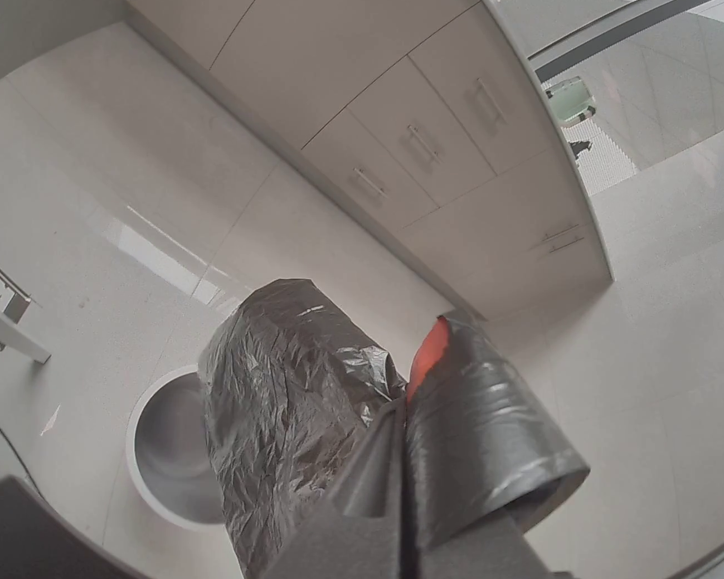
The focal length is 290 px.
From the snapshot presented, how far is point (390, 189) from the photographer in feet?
2.97

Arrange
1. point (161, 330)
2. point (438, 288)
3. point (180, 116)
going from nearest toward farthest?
point (161, 330)
point (180, 116)
point (438, 288)

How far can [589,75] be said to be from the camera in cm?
81.6

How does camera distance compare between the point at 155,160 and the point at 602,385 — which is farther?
the point at 602,385

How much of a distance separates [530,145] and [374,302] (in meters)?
0.73

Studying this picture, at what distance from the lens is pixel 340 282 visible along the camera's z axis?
96.6 centimetres

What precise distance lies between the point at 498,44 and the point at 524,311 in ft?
3.96

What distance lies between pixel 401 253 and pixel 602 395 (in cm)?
102.0

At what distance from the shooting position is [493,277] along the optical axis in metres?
1.17

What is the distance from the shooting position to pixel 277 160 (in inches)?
36.43

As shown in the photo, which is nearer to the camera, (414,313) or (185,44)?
(185,44)

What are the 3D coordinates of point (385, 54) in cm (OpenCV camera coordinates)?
(4.2, -57.1, 56.5)

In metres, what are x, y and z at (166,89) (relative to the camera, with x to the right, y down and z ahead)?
(-0.617, -0.573, 0.666)

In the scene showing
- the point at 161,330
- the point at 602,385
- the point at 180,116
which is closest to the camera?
the point at 161,330

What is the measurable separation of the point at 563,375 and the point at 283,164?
1390 mm

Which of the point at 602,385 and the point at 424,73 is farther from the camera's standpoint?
the point at 602,385

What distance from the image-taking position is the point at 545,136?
63.3cm

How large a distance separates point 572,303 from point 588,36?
116.1cm

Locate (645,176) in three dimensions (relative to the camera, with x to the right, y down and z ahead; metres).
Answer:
(1.520, -0.579, 1.020)

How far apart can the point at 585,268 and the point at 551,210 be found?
40.3cm

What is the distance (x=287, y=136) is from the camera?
2.665 ft

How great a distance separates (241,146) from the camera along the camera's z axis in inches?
32.77

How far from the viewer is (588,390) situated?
0.92 metres
